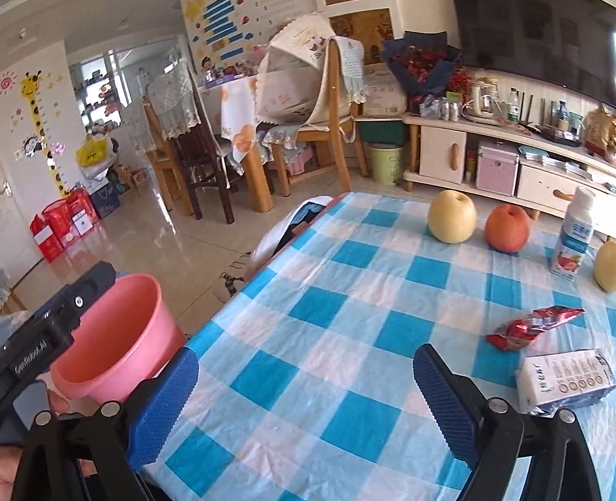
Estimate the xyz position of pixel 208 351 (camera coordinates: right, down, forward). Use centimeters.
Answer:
(-11.9, 11.8, 30.1)

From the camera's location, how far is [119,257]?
63.44 inches

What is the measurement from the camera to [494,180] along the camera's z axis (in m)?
1.130

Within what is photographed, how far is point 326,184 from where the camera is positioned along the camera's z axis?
1.770 m

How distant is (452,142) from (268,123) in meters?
1.013

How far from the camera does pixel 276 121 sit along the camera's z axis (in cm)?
147.2

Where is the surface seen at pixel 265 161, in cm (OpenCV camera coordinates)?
(-25.4, -53.5, 160.2)

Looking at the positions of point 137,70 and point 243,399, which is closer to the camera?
point 243,399

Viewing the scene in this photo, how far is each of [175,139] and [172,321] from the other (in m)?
1.426

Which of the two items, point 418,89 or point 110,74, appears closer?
point 418,89

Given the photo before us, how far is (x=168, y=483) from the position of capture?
0.168 meters

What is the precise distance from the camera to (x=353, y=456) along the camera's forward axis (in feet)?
0.605

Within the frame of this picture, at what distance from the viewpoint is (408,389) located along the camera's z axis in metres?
0.229

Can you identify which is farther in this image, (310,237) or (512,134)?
(512,134)

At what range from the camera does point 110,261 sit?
1602 millimetres

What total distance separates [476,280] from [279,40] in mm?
1293

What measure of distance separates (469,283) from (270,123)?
1441mm

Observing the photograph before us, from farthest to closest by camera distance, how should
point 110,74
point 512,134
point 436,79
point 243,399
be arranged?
point 110,74, point 436,79, point 512,134, point 243,399

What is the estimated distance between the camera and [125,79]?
9.987 ft

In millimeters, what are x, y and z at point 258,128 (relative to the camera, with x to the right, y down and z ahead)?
(-283, -710, 1486)

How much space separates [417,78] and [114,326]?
5.094 ft

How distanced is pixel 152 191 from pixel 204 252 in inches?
73.55

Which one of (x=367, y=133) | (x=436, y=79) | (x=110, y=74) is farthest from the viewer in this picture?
(x=110, y=74)
